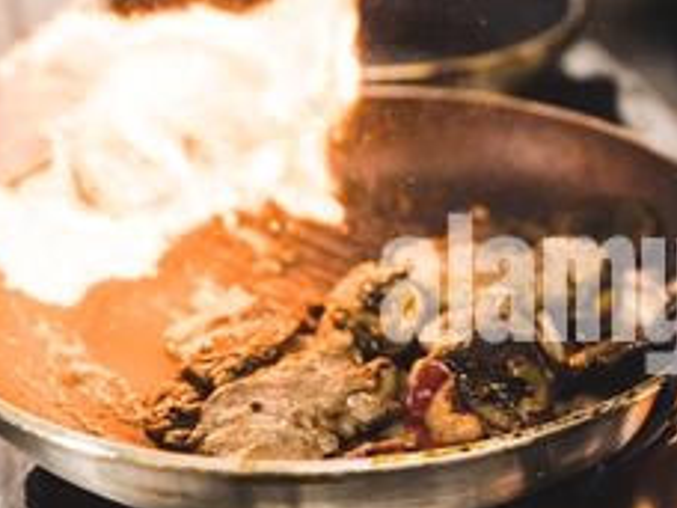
> Can you estimate how long the food in pan is in mm? Roughly is fine.
186 millimeters
> the pan rim @ column 289, row 467 vs the food in pan, which is further away
the food in pan
> Judging from the image, how far is the food in pan @ column 387, row 369 from the pan rim @ column 289, row 467 in mm? Roughly is fine.
117 millimeters
